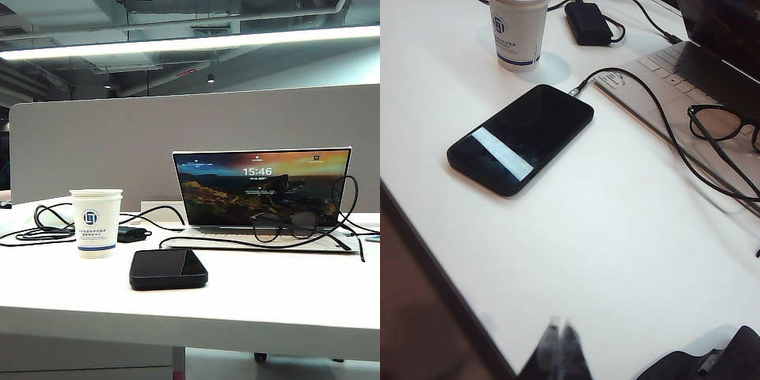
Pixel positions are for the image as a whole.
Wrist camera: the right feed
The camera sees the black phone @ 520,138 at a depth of 14.7 inches.
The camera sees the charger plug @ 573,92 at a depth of 17.3 inches.
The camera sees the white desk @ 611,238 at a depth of 12.6 inches.
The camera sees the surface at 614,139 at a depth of 15.9 inches.
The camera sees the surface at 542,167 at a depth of 14.2 inches.
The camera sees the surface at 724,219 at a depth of 13.6 inches.
